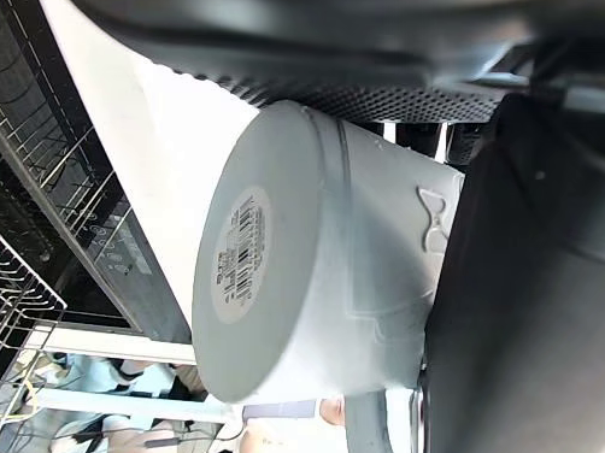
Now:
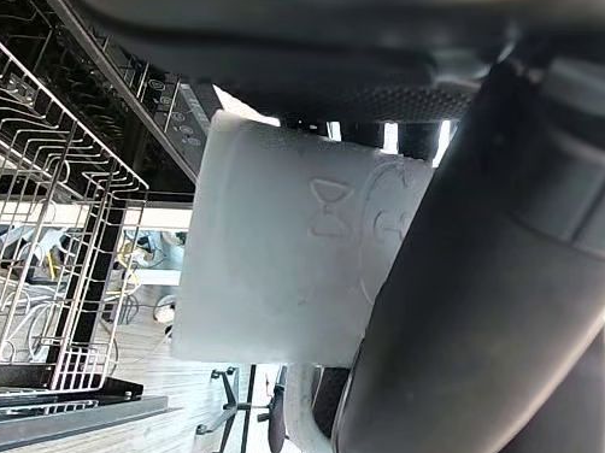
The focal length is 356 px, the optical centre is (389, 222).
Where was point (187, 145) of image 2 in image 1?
[114, 271]
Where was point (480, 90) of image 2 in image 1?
on the gripper
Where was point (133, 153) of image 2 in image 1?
[54, 273]
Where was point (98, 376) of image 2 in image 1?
out of view
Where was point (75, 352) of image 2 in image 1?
out of view
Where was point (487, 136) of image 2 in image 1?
on the gripper
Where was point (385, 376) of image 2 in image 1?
on the gripper
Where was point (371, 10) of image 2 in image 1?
on the gripper
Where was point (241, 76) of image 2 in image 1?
on the gripper
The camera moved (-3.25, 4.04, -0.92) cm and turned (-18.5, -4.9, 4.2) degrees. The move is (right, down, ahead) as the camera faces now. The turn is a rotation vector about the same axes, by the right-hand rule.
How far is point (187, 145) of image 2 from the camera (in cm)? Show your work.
Match in image 1: (114, 271)
Lens distortion: small
Corrected for the turn = (114, 271) rotated by (18.5, 4.9, -4.2) degrees = (160, 174)
Disparity in y = 174 - 145 = 29 px
Pixels from centre = 174 - 222 = -48 px
Depth = (focal length * move down - pixels from centre * move ahead) / disparity = (356 * 4.04 - (-48) * (-0.92)) / 29 = (1438.24 - 44.16) / 29 = 1394.08 / 29 = 48.1 cm
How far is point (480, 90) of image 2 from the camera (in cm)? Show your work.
Match in image 1: it moves with the camera, so can't triangulate
Depth by eye: about 5.4 cm
